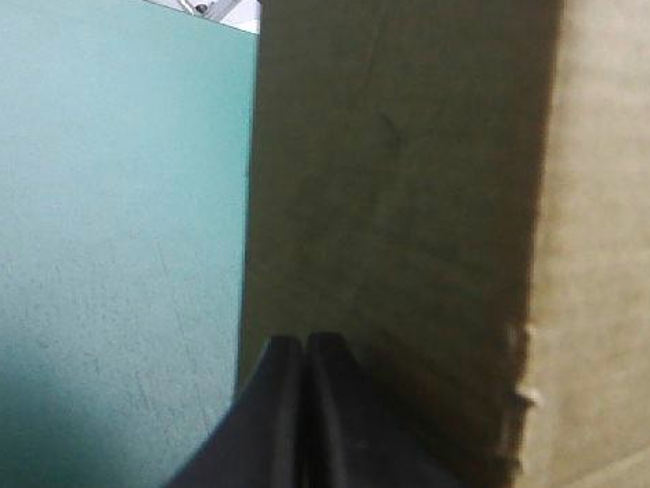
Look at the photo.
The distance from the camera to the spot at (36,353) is 43.2 centimetres.
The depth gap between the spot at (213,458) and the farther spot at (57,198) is 41.8 centimetres.
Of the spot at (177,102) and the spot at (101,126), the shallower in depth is the spot at (101,126).
